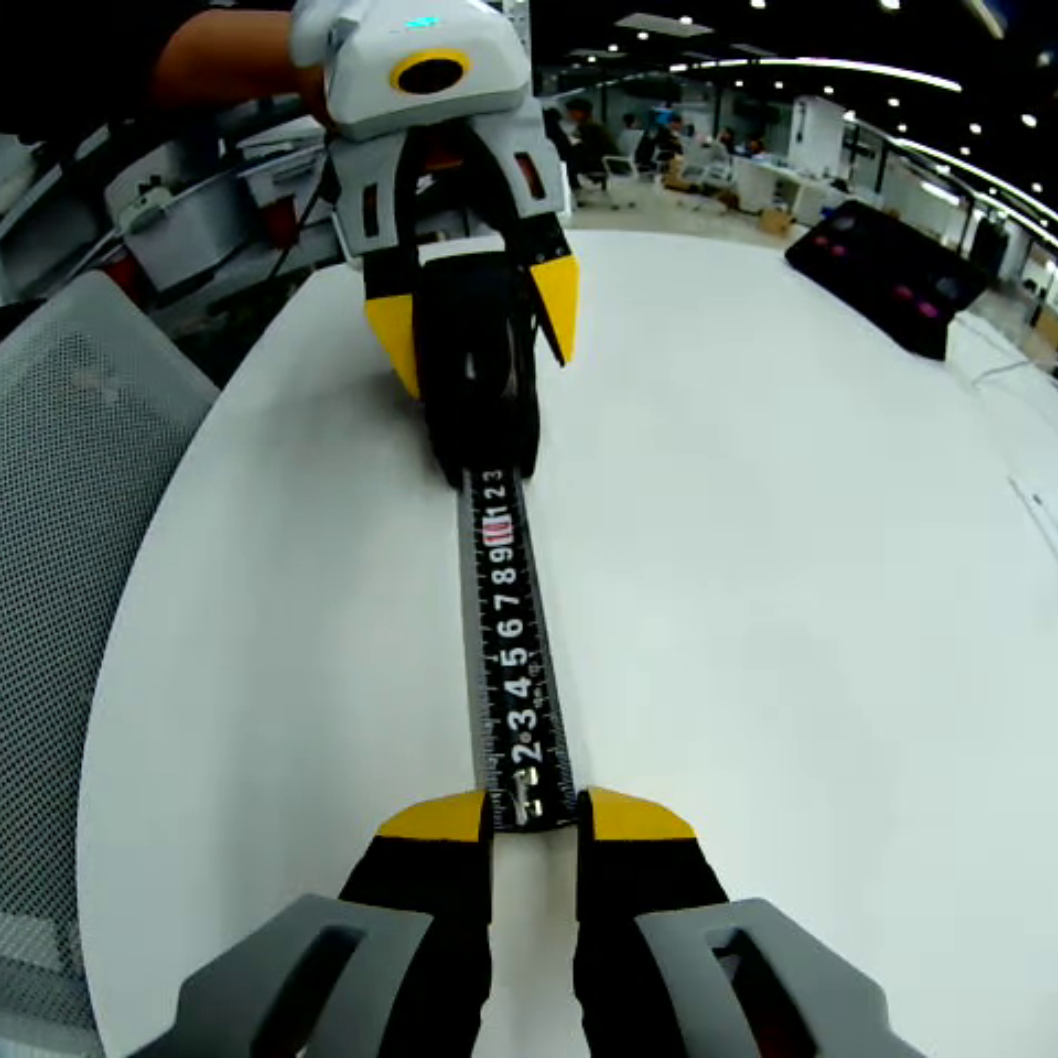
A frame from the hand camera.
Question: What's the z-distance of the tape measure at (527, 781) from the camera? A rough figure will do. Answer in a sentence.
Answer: The tape measure at (527, 781) sits about 12 cm away.

